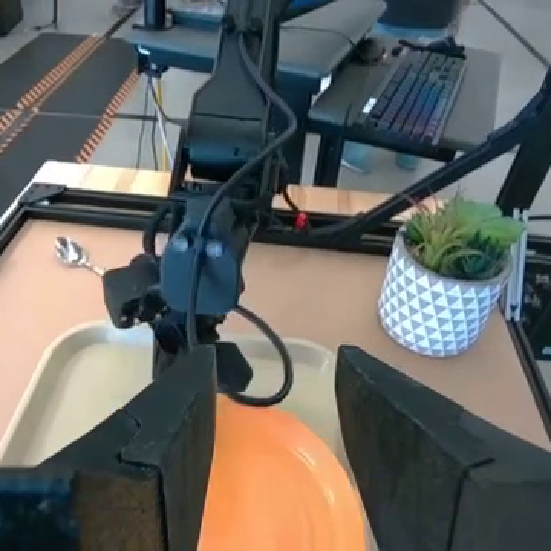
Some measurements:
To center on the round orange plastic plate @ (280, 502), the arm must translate right.
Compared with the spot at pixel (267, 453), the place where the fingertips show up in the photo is higher.
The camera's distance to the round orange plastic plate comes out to 46.0 cm.
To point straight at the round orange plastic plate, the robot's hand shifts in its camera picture down.
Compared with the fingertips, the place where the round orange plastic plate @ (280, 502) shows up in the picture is lower.
